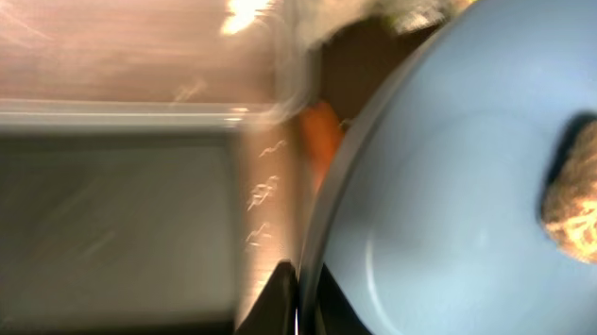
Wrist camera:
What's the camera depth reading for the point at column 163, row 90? approximately 284 mm
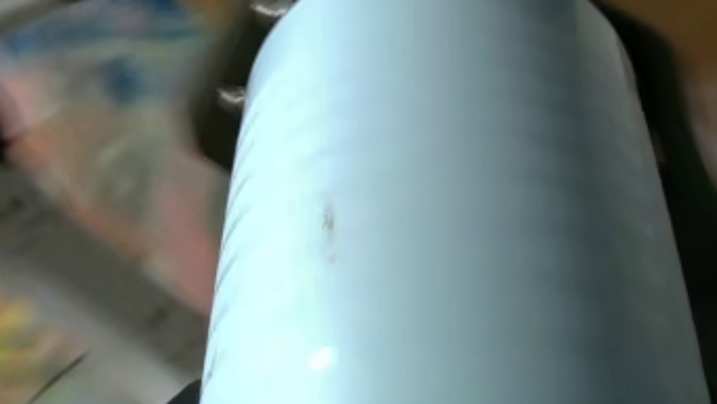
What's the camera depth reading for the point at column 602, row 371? approximately 71 mm
